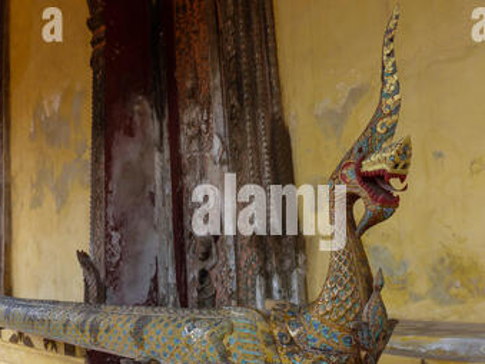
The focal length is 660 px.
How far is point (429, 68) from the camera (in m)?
3.41
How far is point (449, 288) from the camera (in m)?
3.31
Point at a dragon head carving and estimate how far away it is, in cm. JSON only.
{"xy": [378, 148], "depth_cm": 237.9}
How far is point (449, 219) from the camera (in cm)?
333.5
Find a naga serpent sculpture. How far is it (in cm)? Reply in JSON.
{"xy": [238, 330], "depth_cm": 266.0}
